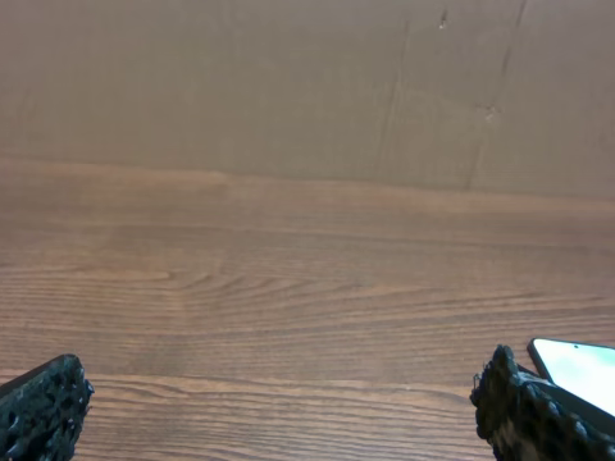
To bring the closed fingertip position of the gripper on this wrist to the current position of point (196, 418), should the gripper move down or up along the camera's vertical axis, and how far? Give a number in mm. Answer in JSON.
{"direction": "down", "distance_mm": 88}

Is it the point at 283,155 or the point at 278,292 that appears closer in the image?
the point at 278,292

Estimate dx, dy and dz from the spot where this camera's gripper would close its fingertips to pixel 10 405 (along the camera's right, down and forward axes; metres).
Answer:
(-0.046, -0.004, -0.026)

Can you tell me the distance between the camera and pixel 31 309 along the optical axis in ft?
1.089

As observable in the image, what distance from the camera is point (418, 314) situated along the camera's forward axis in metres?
0.380

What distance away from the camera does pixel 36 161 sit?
584 mm

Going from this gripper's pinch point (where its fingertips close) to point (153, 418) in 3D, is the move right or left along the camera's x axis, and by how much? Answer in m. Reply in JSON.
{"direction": "left", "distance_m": 0.095}

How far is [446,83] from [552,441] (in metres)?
0.578

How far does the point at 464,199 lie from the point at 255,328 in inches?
16.03

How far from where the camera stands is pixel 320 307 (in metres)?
0.374

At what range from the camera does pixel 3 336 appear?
304 millimetres

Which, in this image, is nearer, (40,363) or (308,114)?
(40,363)

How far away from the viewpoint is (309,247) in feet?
1.502

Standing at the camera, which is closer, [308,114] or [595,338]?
[595,338]

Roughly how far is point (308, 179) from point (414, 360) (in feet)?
1.147

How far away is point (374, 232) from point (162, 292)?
257 mm

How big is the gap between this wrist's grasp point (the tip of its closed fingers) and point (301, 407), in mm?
206

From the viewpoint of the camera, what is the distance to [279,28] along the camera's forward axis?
53.5 centimetres

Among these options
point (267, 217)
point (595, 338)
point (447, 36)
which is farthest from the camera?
point (447, 36)

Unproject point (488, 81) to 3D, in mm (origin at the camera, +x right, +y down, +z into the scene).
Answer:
(249, -206, 582)

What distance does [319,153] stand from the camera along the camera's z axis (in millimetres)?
617

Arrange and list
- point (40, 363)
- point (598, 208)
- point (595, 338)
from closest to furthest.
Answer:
point (40, 363) → point (595, 338) → point (598, 208)

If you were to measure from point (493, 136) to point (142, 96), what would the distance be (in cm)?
50.5

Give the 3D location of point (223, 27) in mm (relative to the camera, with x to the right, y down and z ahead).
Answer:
(-108, -261, 530)

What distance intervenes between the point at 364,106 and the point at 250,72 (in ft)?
0.540

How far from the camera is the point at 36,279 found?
1.194ft

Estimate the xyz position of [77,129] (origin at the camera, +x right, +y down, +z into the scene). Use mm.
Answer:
(-329, -144, 580)
